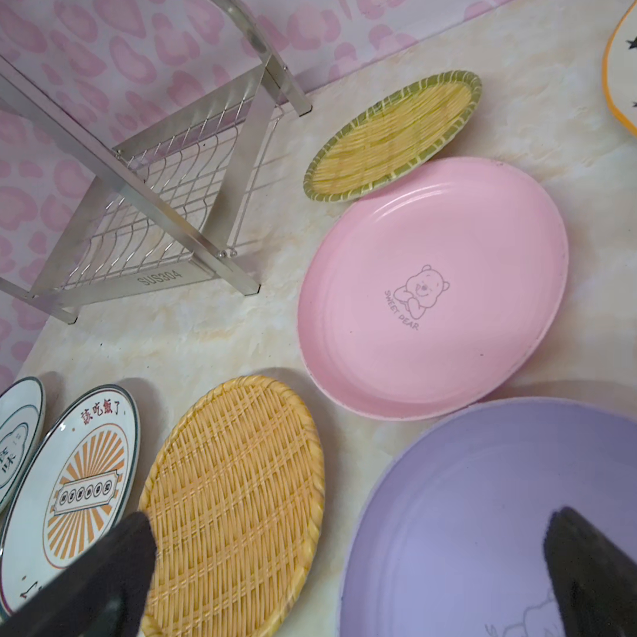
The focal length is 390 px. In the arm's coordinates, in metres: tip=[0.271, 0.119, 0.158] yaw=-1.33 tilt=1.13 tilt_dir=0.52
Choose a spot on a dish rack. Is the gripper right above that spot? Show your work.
Dish rack: at (164, 222)
Where the gripper would land: (498, 567)
Offset right in the picture: about -0.200 m
Offset up in the picture: about 0.230 m
Picture right, in the arm's axes = (cos(yaw), sin(yaw)) = (cos(-1.33), sin(-1.33)) = (0.238, -0.971)
Picture up, in the arm's axes = (-sin(yaw), cos(yaw)) = (0.971, 0.238)
Move = offset right * picture right + offset up * picture up = -0.200 * (0.238, -0.971) + 0.230 * (0.971, 0.238) = (0.176, 0.249) m
Goal = tip + move = (0.271, 0.119) + (0.176, 0.249) = (0.447, 0.368) m
Length of the move = sqrt(0.176^2 + 0.249^2) = 0.305 m
Lined up (within 0.02 m)? 0.305 >= 0.02, so no
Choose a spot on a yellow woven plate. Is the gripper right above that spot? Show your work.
Yellow woven plate: at (407, 126)
Where the gripper would land: (498, 567)
Offset right in the picture: about -0.011 m
Offset up in the picture: about 0.344 m
Picture right, in the arm's axes = (cos(yaw), sin(yaw)) = (cos(-1.33), sin(-1.33)) = (0.238, -0.971)
Picture up, in the arm's axes = (-sin(yaw), cos(yaw)) = (0.971, 0.238)
Move = offset right * picture right + offset up * picture up = -0.011 * (0.238, -0.971) + 0.344 * (0.971, 0.238) = (0.331, 0.093) m
Goal = tip + move = (0.271, 0.119) + (0.331, 0.093) = (0.602, 0.212) m
Length of the move = sqrt(0.331^2 + 0.093^2) = 0.344 m
Lined up (within 0.02 m)? 0.344 >= 0.02, so no
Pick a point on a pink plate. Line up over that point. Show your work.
Pink plate: at (435, 281)
Where the gripper would land: (498, 567)
Offset right in the picture: about -0.010 m
Offset up in the picture: about 0.173 m
Picture right, in the arm's axes = (cos(yaw), sin(yaw)) = (cos(-1.33), sin(-1.33)) = (0.238, -0.971)
Picture up, in the arm's axes = (-sin(yaw), cos(yaw)) = (0.971, 0.238)
Move = offset right * picture right + offset up * picture up = -0.010 * (0.238, -0.971) + 0.173 * (0.971, 0.238) = (0.166, 0.051) m
Goal = tip + move = (0.271, 0.119) + (0.166, 0.051) = (0.437, 0.170) m
Length of the move = sqrt(0.166^2 + 0.051^2) = 0.174 m
Lined up to begin with (within 0.02 m)? 0.174 >= 0.02, so no
